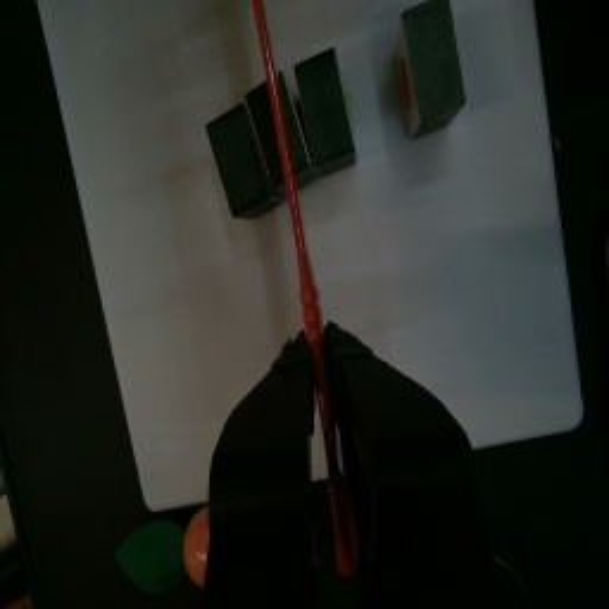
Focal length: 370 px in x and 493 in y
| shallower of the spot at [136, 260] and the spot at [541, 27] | the spot at [541, 27] |
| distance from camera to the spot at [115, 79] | 9 inches |
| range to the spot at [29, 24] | 9 inches |
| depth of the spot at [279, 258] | 9 inches |
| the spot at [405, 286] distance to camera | 8 inches |
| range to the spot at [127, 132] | 9 inches |
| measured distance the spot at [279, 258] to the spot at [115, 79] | 5 inches |
